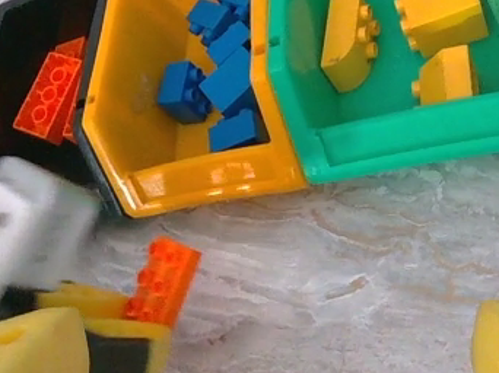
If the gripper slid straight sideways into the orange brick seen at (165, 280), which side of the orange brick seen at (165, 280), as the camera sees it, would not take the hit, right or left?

left

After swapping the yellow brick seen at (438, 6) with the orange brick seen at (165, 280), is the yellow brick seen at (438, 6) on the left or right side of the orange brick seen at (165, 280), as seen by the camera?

left

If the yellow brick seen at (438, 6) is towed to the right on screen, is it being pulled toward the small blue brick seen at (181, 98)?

no

